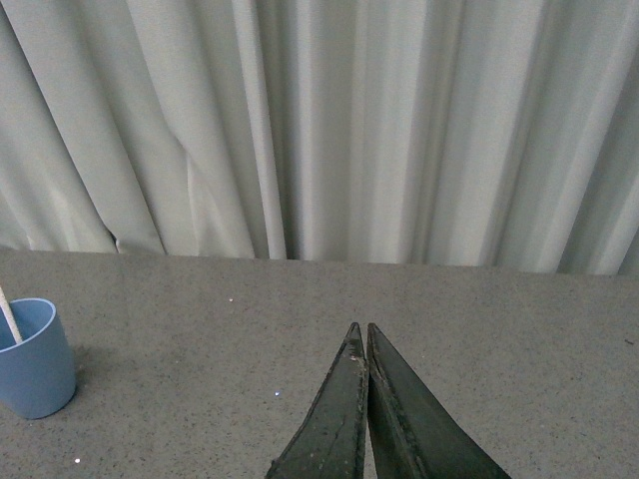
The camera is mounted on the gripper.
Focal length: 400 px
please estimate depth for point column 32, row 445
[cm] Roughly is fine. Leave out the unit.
38

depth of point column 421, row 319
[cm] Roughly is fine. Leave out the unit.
54

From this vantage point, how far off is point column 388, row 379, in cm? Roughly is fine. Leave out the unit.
8

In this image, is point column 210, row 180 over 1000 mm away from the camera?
no

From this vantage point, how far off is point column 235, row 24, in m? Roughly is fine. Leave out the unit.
0.50

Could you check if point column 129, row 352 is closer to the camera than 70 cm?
yes

